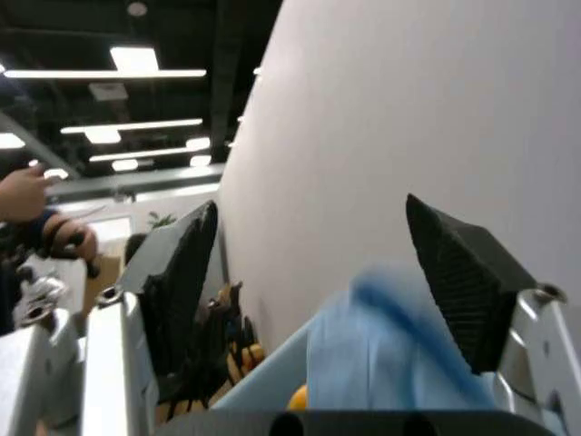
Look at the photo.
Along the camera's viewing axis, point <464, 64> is 73.4 cm out.
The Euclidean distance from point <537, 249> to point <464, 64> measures 36.8 cm.
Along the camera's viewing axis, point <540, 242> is 59.8 cm out.
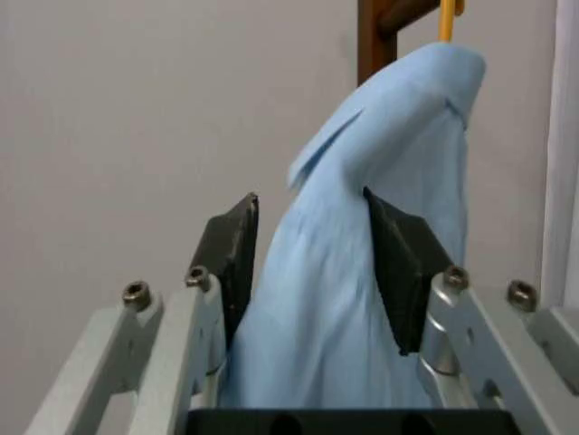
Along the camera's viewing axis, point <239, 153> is 48.0 cm out.
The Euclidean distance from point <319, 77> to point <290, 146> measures 9.6 cm.
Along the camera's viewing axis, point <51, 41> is 43.5 cm out.
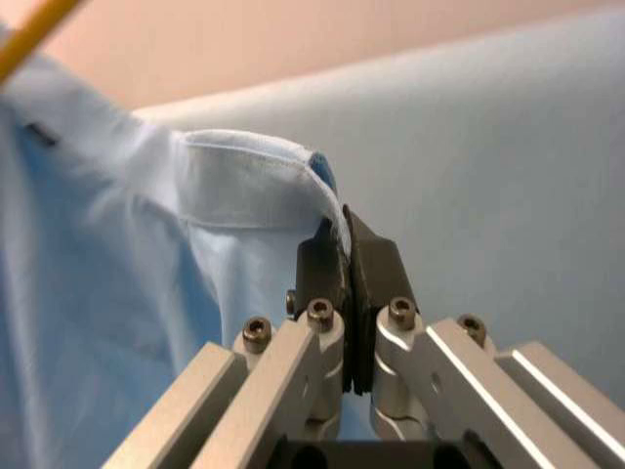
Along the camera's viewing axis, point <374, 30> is 52.8 cm out.
